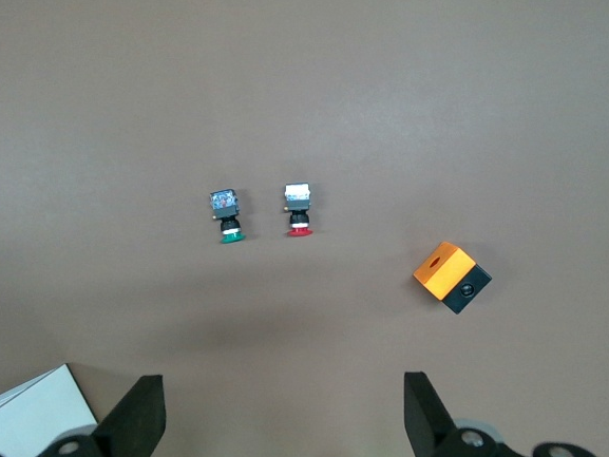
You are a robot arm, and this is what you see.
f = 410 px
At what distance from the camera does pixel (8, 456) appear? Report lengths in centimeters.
52.4
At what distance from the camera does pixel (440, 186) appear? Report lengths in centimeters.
62.1
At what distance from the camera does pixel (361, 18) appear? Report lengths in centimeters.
59.9
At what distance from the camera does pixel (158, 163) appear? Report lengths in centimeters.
64.1
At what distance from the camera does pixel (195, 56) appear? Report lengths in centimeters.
61.9
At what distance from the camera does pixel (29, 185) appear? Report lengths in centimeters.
65.5
